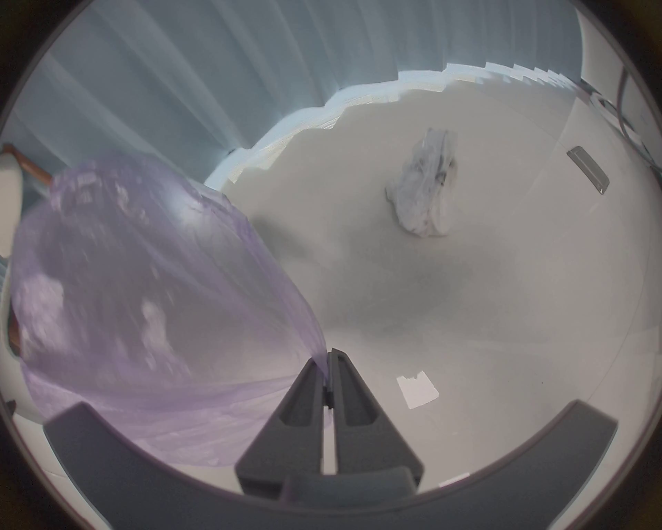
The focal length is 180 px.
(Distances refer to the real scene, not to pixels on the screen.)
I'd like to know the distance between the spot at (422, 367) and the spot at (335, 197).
26.1 cm
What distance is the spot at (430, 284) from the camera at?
18.5 cm
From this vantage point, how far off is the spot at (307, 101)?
37.1 cm
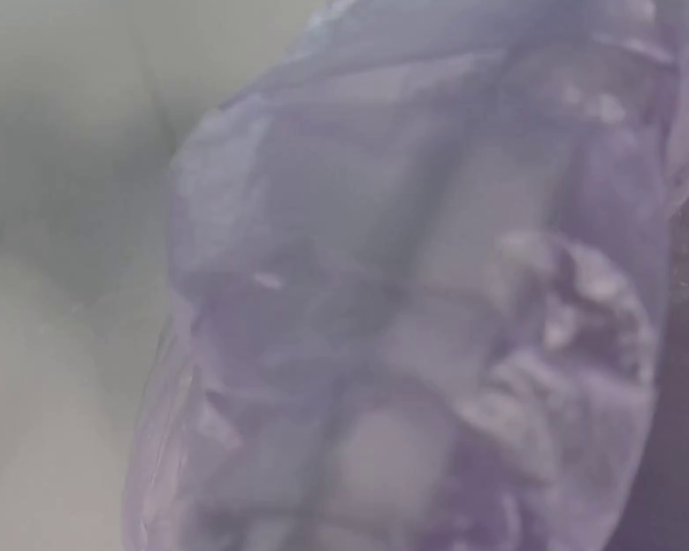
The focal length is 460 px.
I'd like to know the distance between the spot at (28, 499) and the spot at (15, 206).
19.4 cm
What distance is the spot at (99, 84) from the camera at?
28.3 cm
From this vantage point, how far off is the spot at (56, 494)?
23.9 cm
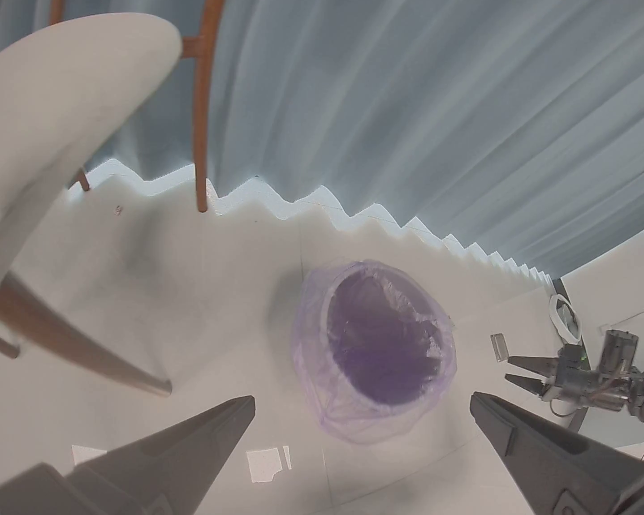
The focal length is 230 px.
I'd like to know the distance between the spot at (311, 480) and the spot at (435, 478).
35.4 cm
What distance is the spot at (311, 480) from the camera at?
35.5 cm
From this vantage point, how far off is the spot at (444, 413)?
52.0 cm
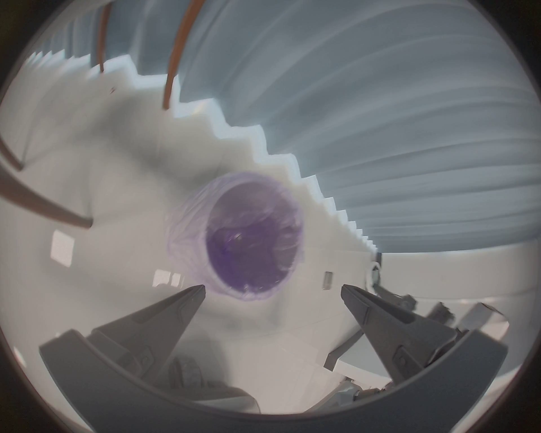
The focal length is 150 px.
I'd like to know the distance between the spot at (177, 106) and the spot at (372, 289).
211.7 cm
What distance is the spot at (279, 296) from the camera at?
60.4 cm
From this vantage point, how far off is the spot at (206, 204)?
22.6 cm
